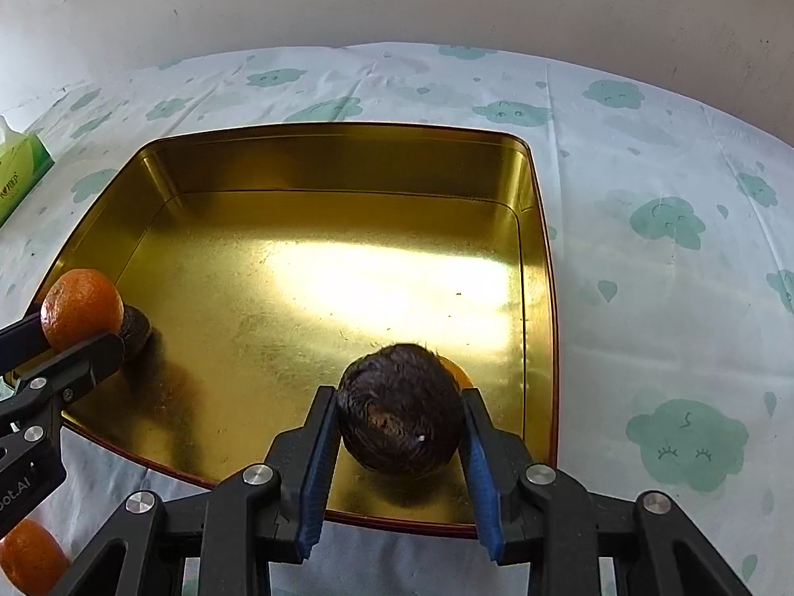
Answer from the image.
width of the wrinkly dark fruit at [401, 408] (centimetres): 3.4
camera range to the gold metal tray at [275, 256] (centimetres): 20.9
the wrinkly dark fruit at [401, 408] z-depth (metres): 0.103
